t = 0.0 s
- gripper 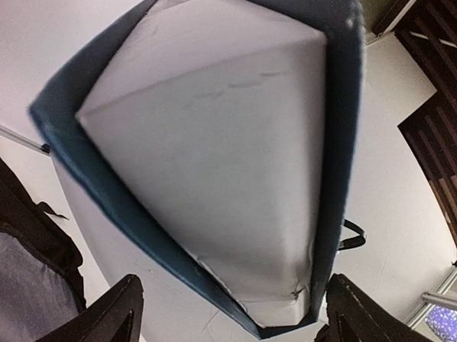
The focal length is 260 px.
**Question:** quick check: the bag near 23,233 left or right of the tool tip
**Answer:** left

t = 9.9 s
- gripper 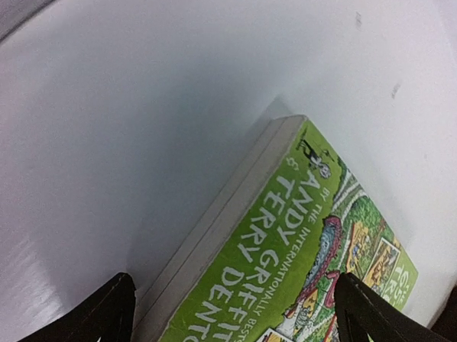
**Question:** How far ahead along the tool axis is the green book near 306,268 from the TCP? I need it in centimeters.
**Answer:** 0.9

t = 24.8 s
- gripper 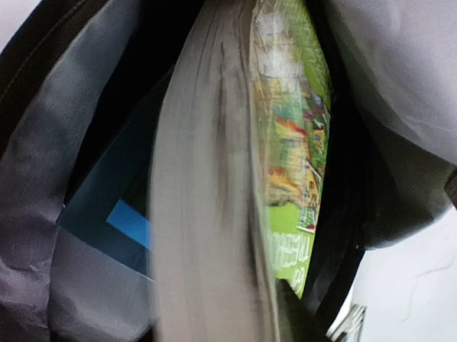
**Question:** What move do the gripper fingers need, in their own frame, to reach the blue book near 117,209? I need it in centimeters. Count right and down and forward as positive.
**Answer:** -5.2, -2.3, 1.9

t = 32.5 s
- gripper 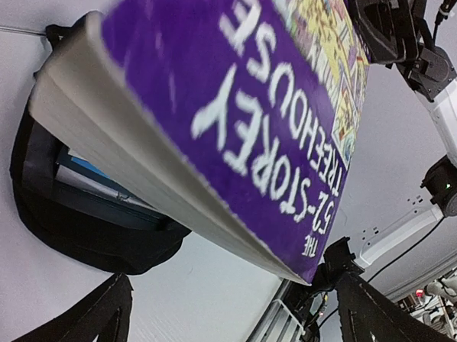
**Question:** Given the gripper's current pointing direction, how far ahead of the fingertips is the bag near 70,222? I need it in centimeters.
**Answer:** 10.2

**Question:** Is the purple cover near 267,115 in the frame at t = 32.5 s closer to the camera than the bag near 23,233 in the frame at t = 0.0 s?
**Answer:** Yep

